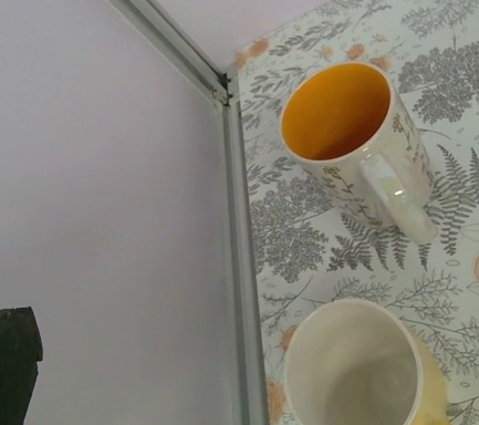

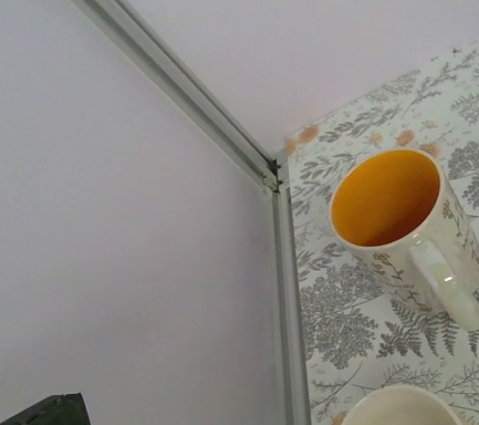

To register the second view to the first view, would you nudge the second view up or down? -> up
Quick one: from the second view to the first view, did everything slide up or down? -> up
